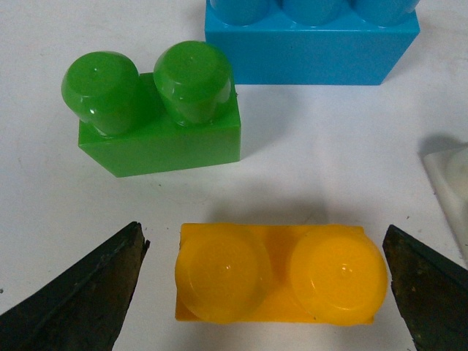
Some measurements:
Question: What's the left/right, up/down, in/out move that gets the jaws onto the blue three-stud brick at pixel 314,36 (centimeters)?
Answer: right: 2.6, up: 5.7 and forward: 6.7

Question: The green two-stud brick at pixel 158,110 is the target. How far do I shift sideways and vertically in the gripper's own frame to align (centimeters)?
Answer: left: 3.9 and up: 3.4

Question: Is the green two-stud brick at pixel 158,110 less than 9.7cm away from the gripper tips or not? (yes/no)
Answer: Yes

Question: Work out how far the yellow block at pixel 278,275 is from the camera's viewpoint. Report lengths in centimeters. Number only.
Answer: 9.1

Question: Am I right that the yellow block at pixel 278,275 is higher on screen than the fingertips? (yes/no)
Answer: No

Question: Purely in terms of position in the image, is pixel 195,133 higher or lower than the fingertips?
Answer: Higher

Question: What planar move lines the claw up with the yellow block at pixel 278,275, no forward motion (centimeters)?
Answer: right: 0.4 and down: 0.4

